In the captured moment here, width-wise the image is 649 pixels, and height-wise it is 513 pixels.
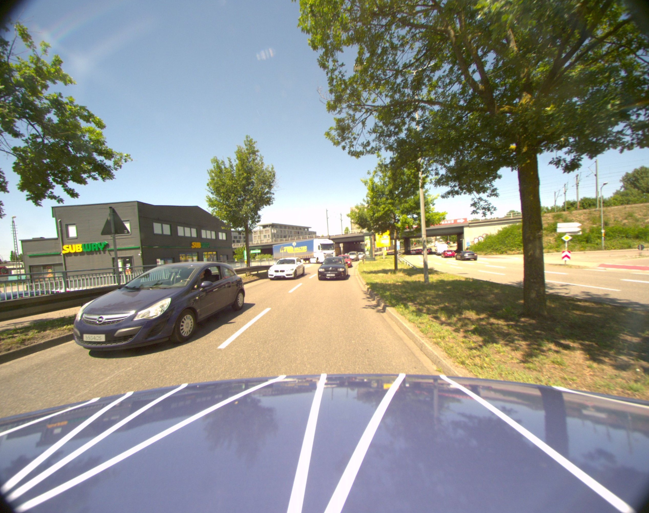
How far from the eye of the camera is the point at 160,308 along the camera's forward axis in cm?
403

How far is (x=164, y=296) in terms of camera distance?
437cm

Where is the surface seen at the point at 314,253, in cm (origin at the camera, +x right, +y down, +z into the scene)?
(-161, -48, 3868)

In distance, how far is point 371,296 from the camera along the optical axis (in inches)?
335

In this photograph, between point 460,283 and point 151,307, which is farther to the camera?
point 460,283

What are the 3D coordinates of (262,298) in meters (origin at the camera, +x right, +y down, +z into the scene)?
(-2.51, 1.69, 9.32)

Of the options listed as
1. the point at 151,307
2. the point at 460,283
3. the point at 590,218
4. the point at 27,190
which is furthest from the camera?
the point at 590,218

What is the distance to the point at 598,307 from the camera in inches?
253

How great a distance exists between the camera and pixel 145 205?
2068cm

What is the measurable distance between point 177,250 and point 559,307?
2853cm

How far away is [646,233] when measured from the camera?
31282 millimetres

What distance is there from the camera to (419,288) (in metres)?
9.61

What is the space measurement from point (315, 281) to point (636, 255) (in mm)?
33686

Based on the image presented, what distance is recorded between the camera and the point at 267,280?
52.6 feet

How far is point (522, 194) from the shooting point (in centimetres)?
434

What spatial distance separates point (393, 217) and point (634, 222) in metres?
46.0

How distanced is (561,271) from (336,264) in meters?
15.1

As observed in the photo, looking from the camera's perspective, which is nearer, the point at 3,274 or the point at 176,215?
the point at 176,215

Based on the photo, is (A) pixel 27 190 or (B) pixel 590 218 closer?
(A) pixel 27 190

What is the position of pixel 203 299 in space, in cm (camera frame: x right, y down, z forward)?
(-259, 92, 494)

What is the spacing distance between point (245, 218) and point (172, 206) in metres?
15.0

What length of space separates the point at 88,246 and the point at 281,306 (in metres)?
22.6

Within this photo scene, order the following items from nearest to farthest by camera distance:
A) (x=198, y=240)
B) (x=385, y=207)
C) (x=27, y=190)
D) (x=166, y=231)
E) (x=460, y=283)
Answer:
1. (x=27, y=190)
2. (x=460, y=283)
3. (x=385, y=207)
4. (x=166, y=231)
5. (x=198, y=240)
